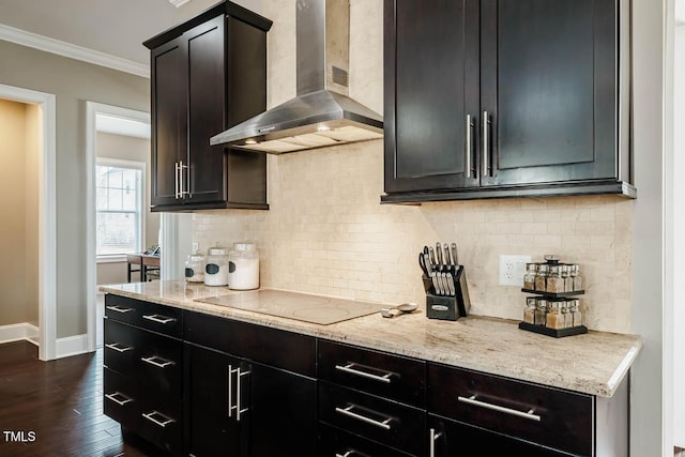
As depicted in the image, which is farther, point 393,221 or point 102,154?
point 102,154

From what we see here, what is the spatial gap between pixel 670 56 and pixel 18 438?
3804 mm

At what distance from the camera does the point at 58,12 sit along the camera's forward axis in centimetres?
368

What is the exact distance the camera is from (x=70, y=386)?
358cm

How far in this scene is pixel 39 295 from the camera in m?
4.45

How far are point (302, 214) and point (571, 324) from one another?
1.55 metres

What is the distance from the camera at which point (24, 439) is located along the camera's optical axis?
2.70 m

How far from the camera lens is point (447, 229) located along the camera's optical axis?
6.72 feet

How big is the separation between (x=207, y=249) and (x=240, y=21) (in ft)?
5.16

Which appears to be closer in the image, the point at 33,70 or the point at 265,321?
the point at 265,321

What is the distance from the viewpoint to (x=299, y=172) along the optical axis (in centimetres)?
266

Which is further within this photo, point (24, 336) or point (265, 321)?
point (24, 336)

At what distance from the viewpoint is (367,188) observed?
7.63 feet

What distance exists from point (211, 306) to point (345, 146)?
3.52 feet

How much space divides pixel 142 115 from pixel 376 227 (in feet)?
12.3

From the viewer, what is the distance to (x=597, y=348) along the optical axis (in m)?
1.43

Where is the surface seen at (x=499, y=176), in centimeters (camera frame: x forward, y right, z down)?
(159, 55, -18)

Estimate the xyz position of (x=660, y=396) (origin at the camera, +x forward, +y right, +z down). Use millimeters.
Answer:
(1524, 1075, 567)

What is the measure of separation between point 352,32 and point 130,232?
6.99 meters

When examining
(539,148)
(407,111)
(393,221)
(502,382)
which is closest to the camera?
(502,382)

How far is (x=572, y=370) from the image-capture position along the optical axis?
120 centimetres

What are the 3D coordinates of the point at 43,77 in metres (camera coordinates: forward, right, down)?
(4.27, -2.83, -1.43)

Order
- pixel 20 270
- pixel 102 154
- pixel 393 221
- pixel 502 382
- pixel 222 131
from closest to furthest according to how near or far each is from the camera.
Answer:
pixel 502 382, pixel 393 221, pixel 222 131, pixel 20 270, pixel 102 154
